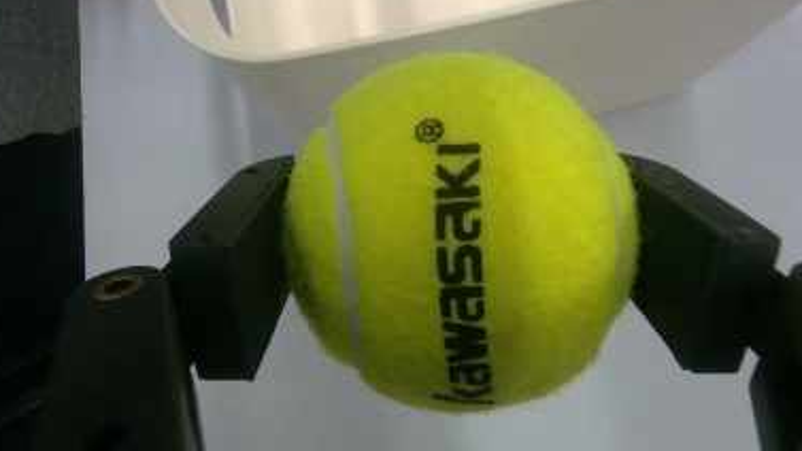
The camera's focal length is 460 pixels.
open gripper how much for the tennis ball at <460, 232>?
A grasp on the tennis ball at <460, 232> requires a jaw opening of about 63 millimeters.

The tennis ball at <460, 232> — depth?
The distance between the lens and the tennis ball at <460, 232> is 69 millimeters.

